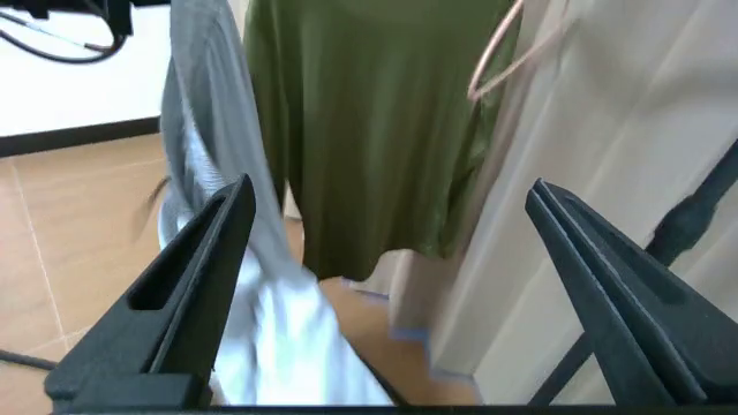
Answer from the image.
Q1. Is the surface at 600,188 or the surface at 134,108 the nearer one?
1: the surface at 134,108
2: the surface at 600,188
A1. 2

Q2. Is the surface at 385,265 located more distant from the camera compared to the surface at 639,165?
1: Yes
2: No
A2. 1

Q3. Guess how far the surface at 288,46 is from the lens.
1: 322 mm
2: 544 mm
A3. 2

